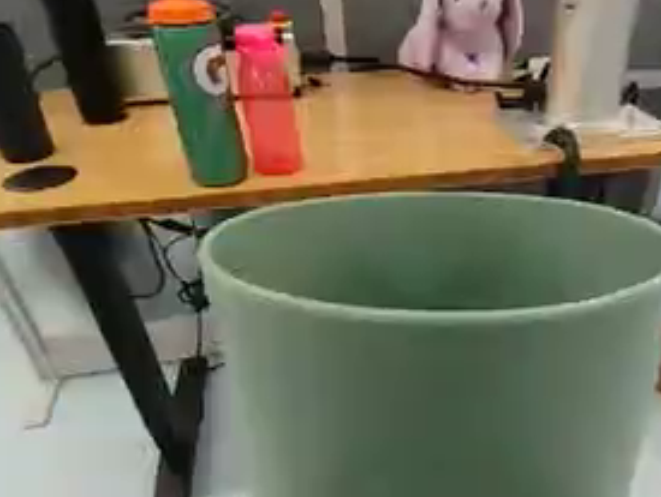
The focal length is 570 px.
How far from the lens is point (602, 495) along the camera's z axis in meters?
0.08

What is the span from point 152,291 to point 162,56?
2.942 ft

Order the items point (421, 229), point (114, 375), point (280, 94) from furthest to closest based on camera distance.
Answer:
1. point (114, 375)
2. point (280, 94)
3. point (421, 229)

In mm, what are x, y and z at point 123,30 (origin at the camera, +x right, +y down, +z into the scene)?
(-367, -385, 1273)

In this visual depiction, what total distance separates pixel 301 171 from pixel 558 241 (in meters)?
0.75

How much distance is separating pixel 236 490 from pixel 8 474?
51.7cm

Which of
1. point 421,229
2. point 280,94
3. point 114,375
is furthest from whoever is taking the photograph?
point 114,375

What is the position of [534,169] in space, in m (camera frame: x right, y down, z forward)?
(0.284, -0.111, 0.808)

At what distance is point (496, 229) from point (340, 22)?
4.332 feet

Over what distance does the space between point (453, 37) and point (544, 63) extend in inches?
6.95

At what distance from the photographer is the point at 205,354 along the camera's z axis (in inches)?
62.69

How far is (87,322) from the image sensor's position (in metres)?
1.58

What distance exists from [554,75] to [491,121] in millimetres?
115

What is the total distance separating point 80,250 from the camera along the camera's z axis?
1.04 metres

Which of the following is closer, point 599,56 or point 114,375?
point 599,56

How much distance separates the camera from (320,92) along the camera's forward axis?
1.18m

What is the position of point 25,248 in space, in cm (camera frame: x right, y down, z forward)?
(-69.6, 2.0, 152.5)

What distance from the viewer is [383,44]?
4.562 ft

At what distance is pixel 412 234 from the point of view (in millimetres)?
132

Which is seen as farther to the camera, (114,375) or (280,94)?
(114,375)

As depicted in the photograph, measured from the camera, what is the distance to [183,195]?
0.82 m

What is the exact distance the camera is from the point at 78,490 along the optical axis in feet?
4.09
